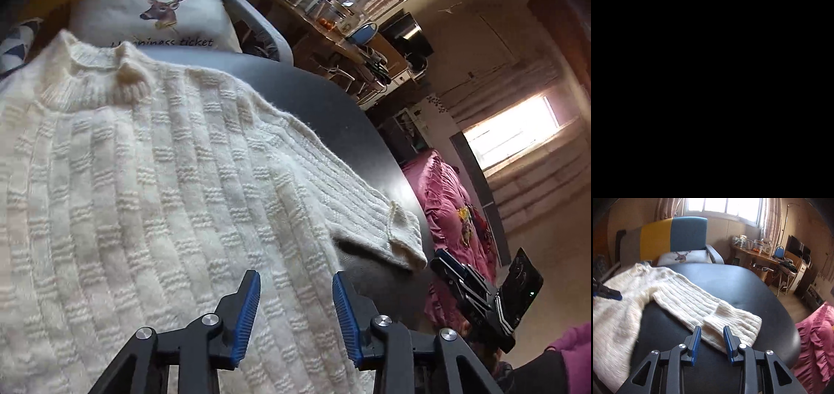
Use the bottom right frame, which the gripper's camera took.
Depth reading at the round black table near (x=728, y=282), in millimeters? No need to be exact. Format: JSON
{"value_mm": 359}
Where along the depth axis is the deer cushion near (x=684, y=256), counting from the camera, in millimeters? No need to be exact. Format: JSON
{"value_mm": 712}
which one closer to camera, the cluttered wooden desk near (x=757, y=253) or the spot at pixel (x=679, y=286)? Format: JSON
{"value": "spot at pixel (x=679, y=286)"}
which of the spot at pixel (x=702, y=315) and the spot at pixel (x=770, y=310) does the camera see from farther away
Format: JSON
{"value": "spot at pixel (x=770, y=310)"}
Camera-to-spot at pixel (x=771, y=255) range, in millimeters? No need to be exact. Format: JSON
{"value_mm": 1080}
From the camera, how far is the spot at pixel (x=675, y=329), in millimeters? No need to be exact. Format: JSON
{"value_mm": 197}
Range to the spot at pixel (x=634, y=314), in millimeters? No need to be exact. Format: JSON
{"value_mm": 177}
